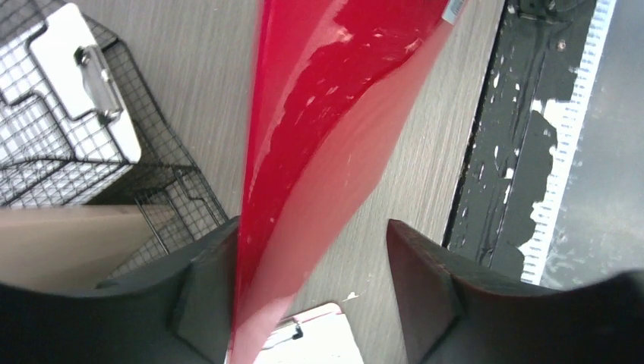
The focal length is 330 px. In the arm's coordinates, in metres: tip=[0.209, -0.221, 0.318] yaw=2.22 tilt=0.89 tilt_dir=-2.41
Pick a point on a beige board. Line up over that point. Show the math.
Beige board: pixel (65, 244)
Going straight down, the gripper lands at: (342, 200)
Error right in the image ~ -0.266 m
Error up in the image ~ -0.039 m
Image right, in the arm's axes = (cos(yaw), sin(yaw)) = (cos(2.22), sin(2.22)) = (-0.605, 0.797)
Image up, in the arm's axes = (-sin(yaw), cos(yaw)) = (-0.797, -0.605)
Move = error right * image right + error up * image up = -0.266 * (-0.605, 0.797) + (-0.039) * (-0.797, -0.605) = (0.192, -0.188) m
New position = tip + move = (0.209, -0.221) + (0.192, -0.188) = (0.401, -0.409) m
Distance to move = sqrt(0.192**2 + (-0.188)**2) = 0.269 m
Already lined up (within 0.02 m)? 0.269 >= 0.02, so no
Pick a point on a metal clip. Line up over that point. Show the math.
Metal clip: pixel (101, 89)
Going straight down, the gripper lands at: (342, 200)
Error right in the image ~ -0.256 m
Error up in the image ~ 0.124 m
Image right, in the arm's axes = (cos(yaw), sin(yaw)) = (cos(2.22), sin(2.22)) = (-0.605, 0.797)
Image up, in the arm's axes = (-sin(yaw), cos(yaw)) = (-0.797, -0.605)
Move = error right * image right + error up * image up = -0.256 * (-0.605, 0.797) + 0.124 * (-0.797, -0.605) = (0.056, -0.279) m
New position = tip + move = (0.209, -0.221) + (0.056, -0.279) = (0.265, -0.500) m
Distance to move = sqrt(0.056**2 + (-0.279)**2) = 0.285 m
Already lined up (within 0.02 m)? 0.285 >= 0.02, so no
